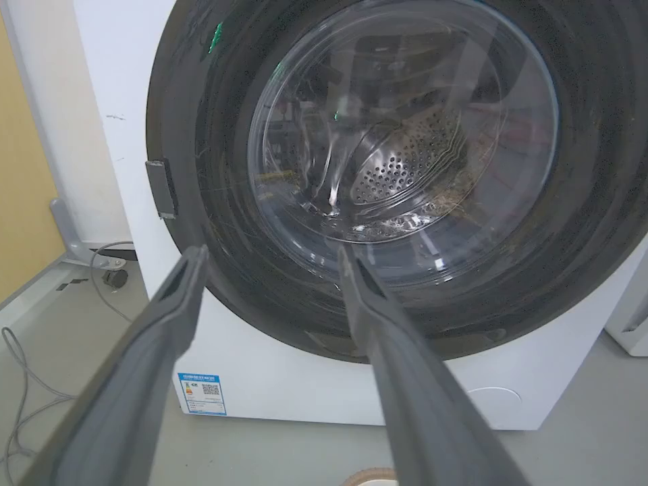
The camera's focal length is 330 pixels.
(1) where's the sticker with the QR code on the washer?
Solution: It's on the lower left corner of the washer's front, below the round door.
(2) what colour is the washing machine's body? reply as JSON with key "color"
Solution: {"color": "white"}
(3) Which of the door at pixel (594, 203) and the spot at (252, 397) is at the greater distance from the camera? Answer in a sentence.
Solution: Looking at the door at pixel (594, 203) and the spot at (252, 397), the one further back is the spot at (252, 397).
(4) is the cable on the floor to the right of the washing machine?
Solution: No, the cable on the floor is to the left of the washing machine.
